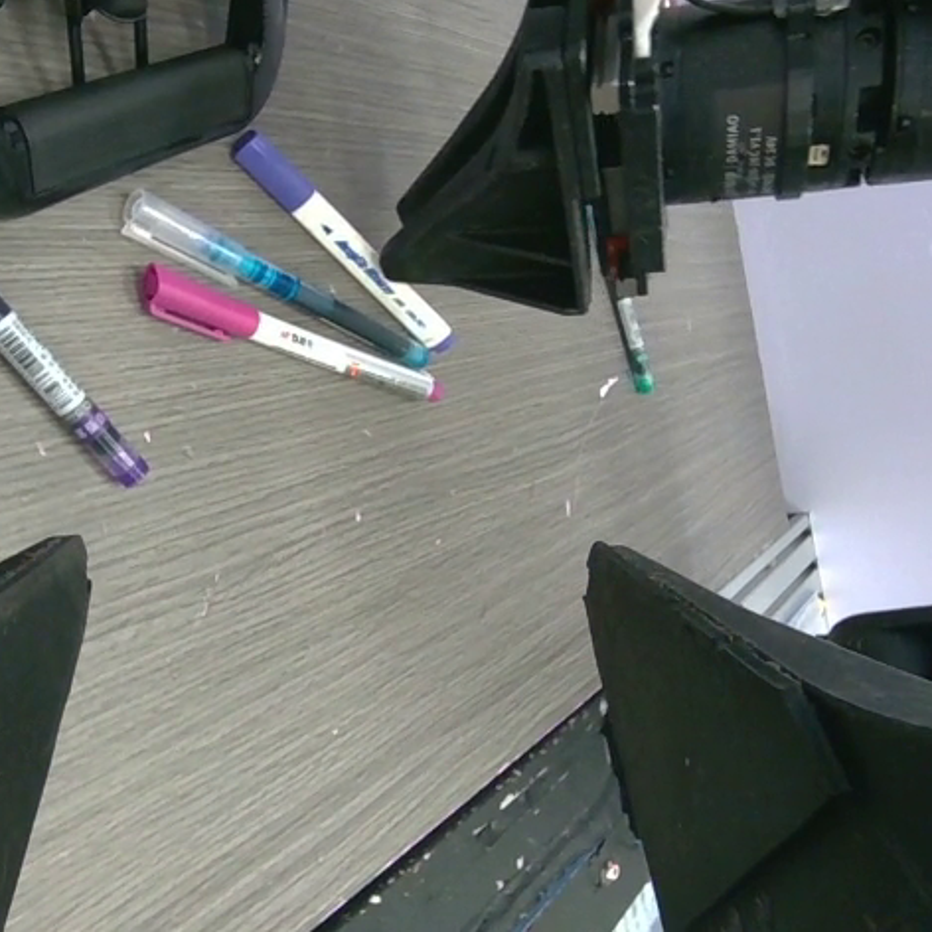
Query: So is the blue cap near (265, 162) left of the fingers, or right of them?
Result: Left.
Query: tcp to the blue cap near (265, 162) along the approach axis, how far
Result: 7.4 inches.
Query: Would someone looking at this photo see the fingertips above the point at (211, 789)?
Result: Yes.
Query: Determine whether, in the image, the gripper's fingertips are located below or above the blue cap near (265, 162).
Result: Below.
